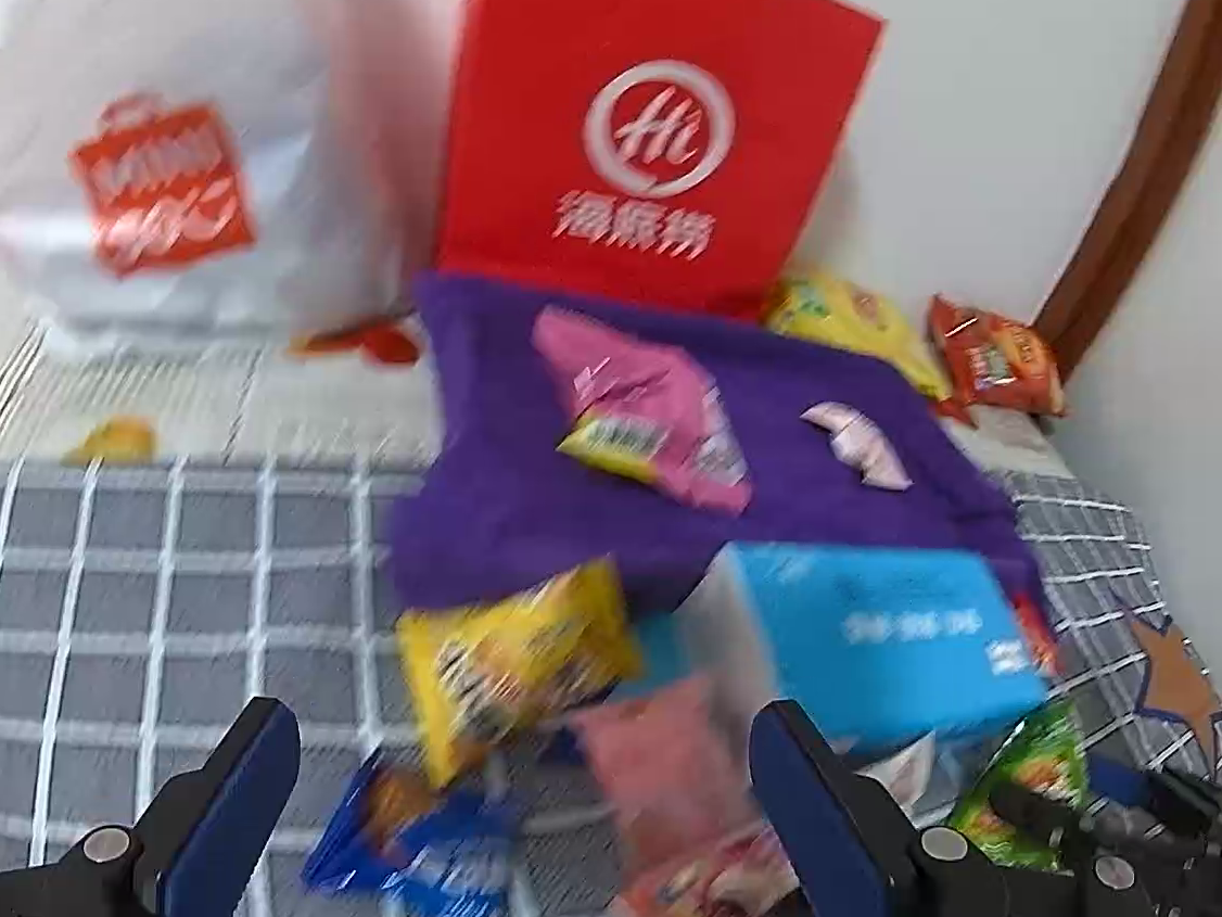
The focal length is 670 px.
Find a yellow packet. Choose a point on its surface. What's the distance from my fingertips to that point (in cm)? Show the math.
Where the fingertips would meet: at (523, 703), depth ≈ 13.1 cm
Yellow packet: at (510, 656), depth ≈ 21.2 cm
Forward = object depth − fingertip depth = 21.2 − 13.1 = 8.1 cm
Right of the fingertips ≈ -0.4 cm
Down from the fingertips ≈ 0.6 cm
Straight-line distance = √(forward² + right² + down²) = √(8.1² + (-0.4)² + 0.6²) = 8.1 cm
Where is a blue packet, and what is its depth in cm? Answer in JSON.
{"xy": [418, 845], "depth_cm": 19.3}
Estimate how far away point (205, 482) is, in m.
0.28
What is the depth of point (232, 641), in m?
0.24
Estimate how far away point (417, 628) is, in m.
0.26
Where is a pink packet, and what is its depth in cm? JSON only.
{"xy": [689, 840], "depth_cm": 20.7}
